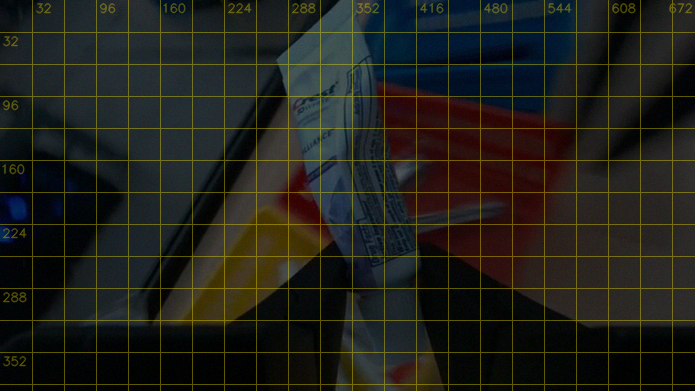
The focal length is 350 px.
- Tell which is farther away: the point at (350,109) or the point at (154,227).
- the point at (154,227)
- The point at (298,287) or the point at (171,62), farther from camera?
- the point at (171,62)
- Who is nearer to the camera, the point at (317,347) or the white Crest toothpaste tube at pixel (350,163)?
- the point at (317,347)
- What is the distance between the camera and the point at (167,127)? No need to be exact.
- 91 inches
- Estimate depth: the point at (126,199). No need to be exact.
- 83 inches
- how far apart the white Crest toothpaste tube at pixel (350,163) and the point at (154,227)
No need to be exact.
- 80 inches
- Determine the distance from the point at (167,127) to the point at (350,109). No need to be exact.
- 100 inches
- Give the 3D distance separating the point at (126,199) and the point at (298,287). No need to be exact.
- 96 inches
